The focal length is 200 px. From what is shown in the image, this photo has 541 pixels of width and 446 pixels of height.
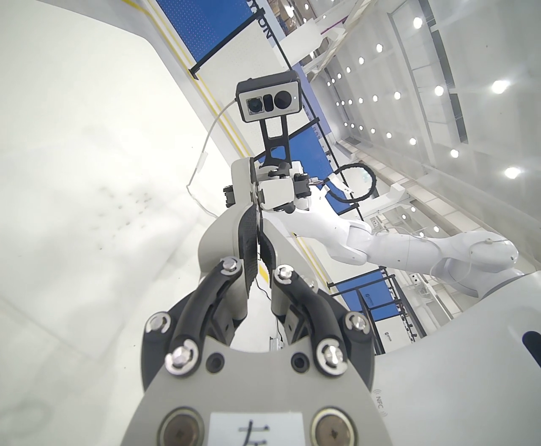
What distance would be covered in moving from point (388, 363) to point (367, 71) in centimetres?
730.9

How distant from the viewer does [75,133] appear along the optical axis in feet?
0.827

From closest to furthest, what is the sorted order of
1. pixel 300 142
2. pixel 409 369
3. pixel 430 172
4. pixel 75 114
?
pixel 75 114, pixel 409 369, pixel 300 142, pixel 430 172

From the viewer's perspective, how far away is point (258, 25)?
2.221m

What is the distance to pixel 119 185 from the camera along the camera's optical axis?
0.284 metres

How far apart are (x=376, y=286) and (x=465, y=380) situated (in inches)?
141.31

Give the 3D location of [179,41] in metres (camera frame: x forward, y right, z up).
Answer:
(2.425, -1.061, 2.301)

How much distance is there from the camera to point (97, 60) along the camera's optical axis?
13.02 inches

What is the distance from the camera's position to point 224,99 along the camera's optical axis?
8.984ft

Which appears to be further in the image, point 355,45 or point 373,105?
point 373,105

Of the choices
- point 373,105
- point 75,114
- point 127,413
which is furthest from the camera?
point 373,105

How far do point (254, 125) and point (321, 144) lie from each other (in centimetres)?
99.3

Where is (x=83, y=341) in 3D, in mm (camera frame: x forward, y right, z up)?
(183, -174, -114)

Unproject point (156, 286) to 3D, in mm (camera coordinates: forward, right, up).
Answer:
(277, -148, -87)

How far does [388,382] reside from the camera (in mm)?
316

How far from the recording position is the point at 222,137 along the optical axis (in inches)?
112.46

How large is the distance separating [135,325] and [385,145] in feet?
25.373

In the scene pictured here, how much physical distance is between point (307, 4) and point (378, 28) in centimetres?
180.6

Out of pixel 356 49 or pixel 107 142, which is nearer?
pixel 107 142

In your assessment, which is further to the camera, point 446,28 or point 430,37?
point 430,37

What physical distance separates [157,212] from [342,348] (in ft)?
1.102

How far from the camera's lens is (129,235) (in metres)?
0.269

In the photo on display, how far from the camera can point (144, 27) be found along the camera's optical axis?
79.94 inches
